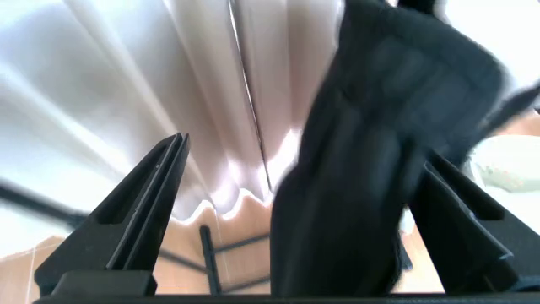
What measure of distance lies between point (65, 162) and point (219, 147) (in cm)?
42.8

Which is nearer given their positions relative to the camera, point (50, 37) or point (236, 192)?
point (50, 37)

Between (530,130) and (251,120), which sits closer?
(251,120)

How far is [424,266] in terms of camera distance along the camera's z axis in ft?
3.562

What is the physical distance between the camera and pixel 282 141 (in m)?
0.929

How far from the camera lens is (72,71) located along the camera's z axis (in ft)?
1.803

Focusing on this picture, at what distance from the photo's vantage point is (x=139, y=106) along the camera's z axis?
0.671m

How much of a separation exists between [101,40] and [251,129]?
44.4cm

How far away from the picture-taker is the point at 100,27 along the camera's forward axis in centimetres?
49.2

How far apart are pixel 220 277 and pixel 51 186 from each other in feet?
2.293

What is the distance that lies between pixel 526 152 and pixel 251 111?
97.9 cm

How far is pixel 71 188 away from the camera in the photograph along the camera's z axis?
822mm

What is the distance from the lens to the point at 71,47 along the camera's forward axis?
50.8 centimetres

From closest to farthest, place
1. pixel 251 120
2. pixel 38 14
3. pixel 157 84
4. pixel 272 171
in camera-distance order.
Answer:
pixel 38 14 → pixel 157 84 → pixel 251 120 → pixel 272 171

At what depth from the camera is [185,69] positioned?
2.006 feet

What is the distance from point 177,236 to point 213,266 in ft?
0.731

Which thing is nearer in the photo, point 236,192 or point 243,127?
point 243,127

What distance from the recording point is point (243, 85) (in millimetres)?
686

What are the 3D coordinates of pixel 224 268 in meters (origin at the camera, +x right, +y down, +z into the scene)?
(-0.179, 0.488, 1.158)

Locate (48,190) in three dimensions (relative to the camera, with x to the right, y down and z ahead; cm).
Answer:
(-62.8, 10.9, 78.2)

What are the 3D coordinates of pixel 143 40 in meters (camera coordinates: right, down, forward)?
(-0.241, -0.219, 0.531)

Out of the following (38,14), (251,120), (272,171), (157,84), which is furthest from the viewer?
(272,171)

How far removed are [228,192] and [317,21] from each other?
2.565ft
